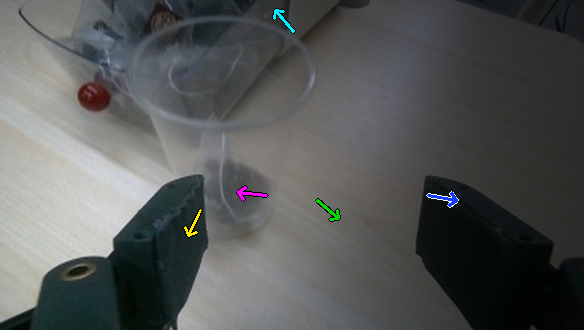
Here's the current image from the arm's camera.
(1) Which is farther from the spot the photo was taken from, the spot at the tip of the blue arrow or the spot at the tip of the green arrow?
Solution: spot at the tip of the green arrow
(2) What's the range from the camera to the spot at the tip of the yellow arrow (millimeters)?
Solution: 82
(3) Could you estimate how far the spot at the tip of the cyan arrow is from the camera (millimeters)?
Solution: 230
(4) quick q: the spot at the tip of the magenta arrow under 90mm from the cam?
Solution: Nope
